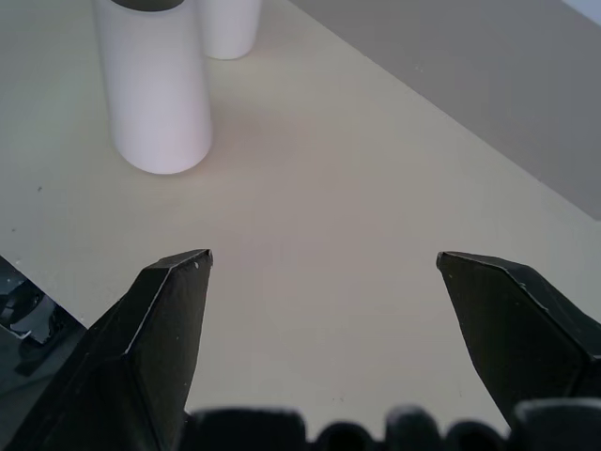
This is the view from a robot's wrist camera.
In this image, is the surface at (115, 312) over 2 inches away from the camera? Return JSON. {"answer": true}
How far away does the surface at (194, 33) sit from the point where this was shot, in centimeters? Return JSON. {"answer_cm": 24.0}
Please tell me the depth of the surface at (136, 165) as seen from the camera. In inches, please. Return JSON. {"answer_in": 12.6}
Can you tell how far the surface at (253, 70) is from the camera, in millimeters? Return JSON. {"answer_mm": 407}
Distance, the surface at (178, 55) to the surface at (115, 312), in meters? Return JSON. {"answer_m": 0.218}
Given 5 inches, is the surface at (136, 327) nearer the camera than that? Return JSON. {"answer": true}
